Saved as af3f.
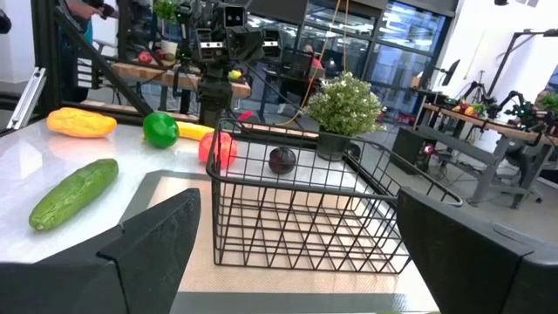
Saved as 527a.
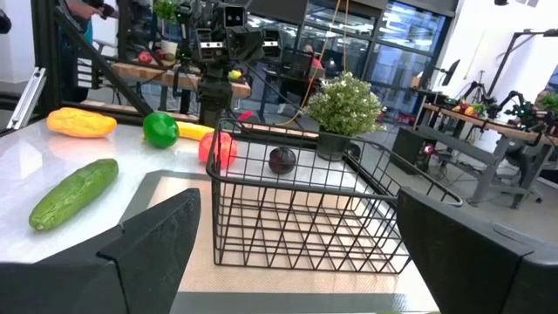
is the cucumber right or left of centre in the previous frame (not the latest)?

left

